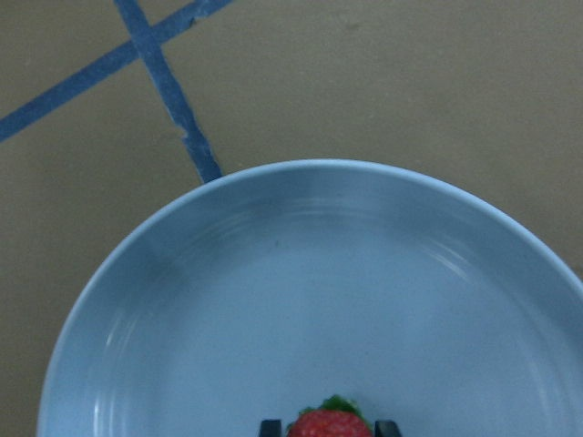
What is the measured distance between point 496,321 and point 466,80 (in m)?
0.089

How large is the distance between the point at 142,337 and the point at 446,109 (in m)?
0.145

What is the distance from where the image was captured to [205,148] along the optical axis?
0.173 m

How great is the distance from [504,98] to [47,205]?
7.48 inches

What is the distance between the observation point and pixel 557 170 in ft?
0.492

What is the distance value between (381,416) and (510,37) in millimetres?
148

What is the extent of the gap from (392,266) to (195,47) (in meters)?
0.120

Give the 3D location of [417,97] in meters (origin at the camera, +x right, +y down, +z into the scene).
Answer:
(0.048, -0.045, 0.160)

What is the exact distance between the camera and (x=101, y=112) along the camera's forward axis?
181 millimetres

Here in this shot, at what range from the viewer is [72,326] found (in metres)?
0.149

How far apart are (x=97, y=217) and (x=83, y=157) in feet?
0.089

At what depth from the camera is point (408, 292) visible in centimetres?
15.3

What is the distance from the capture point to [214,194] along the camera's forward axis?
0.146 meters

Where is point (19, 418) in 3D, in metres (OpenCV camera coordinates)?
(-0.116, 0.086, 0.178)

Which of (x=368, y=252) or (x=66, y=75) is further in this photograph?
(x=66, y=75)

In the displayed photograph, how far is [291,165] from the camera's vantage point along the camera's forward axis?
14.0cm

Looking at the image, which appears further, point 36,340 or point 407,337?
point 36,340

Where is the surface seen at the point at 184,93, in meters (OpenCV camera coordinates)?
(-0.045, -0.052, 0.176)

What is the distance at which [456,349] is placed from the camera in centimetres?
14.9

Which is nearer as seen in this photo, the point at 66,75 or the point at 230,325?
the point at 230,325

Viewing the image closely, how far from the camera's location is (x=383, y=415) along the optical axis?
0.152 m
